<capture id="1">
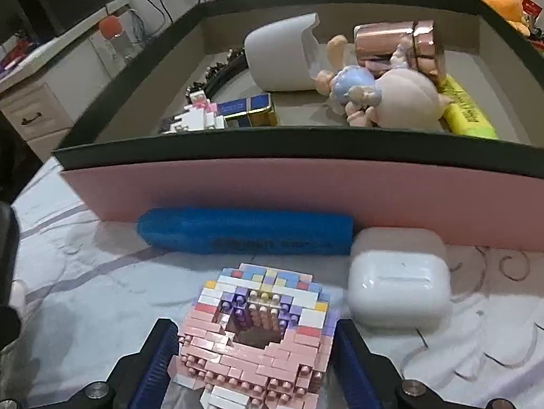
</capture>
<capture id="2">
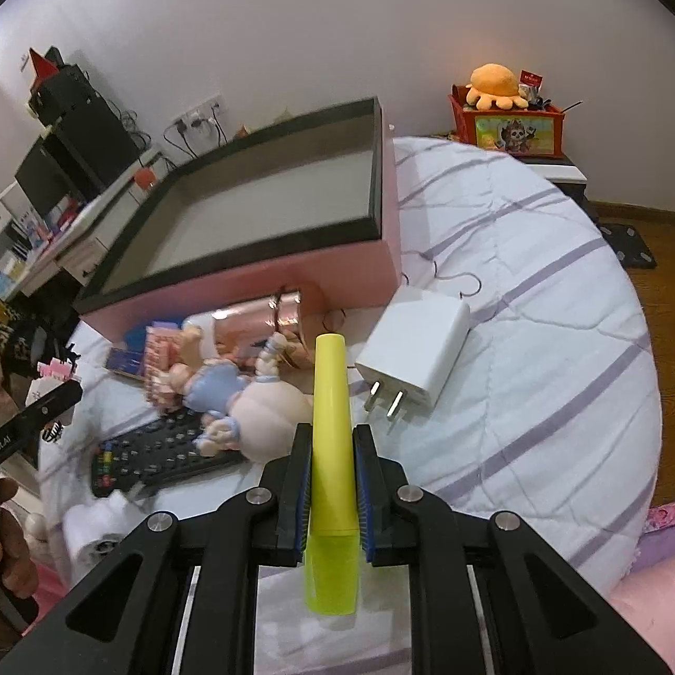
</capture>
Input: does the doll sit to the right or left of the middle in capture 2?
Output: Left
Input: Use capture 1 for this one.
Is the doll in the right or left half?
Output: Right
